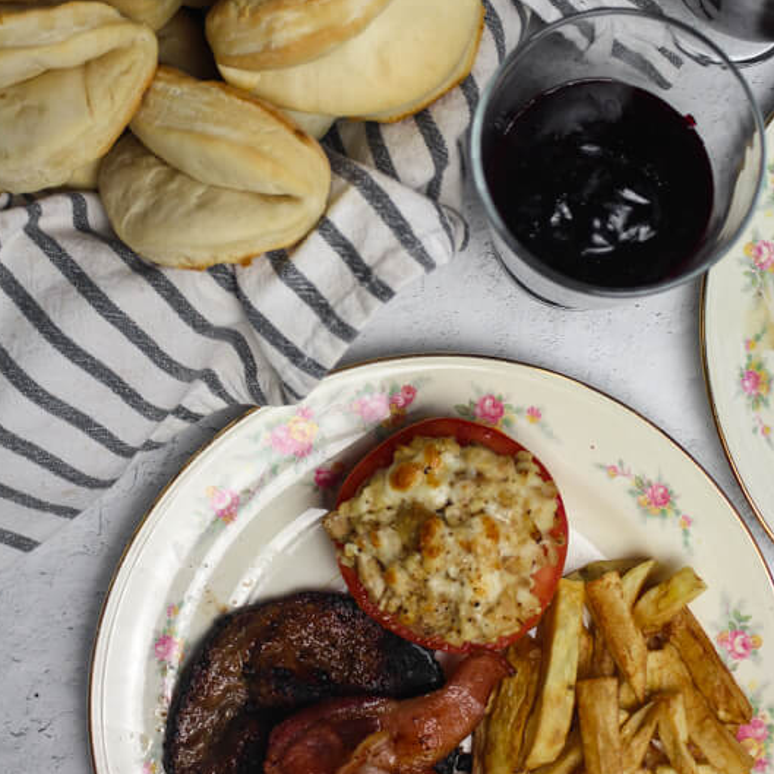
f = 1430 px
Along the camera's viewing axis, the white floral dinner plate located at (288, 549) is 53.9 centimeters out.
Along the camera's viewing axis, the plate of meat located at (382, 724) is 52.2 centimeters out.
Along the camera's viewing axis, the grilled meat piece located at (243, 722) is 52.9 centimeters out.
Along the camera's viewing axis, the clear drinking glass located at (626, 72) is 47.4 centimeters out.
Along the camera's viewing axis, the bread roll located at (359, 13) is 41.5 centimeters out.
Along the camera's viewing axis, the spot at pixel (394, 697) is 53.4 centimeters out.
